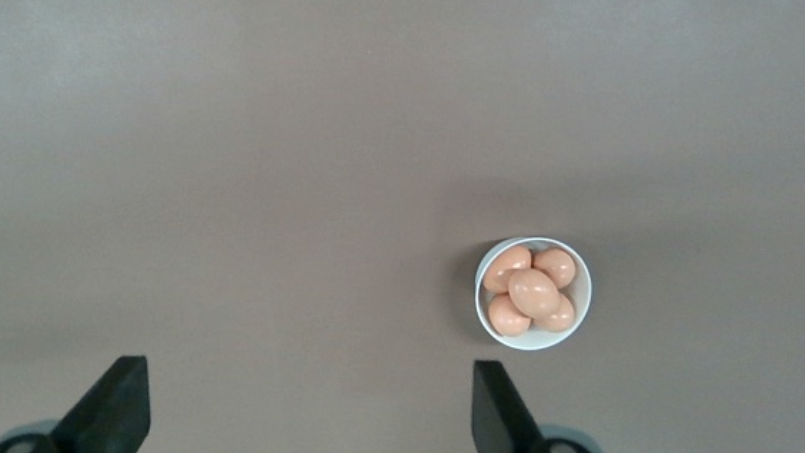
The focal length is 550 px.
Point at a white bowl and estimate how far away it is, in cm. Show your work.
Pixel: (537, 339)
Edges: (476, 293), (591, 293)
Span in the image = 591 − 476 = 115 px
Real span ≈ 11.6 cm
Distance = focal length × real span / span in the image = 550 × 11.6 / 115 = 55.5 cm
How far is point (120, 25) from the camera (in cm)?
54.4
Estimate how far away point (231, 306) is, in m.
0.592
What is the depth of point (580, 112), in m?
0.573
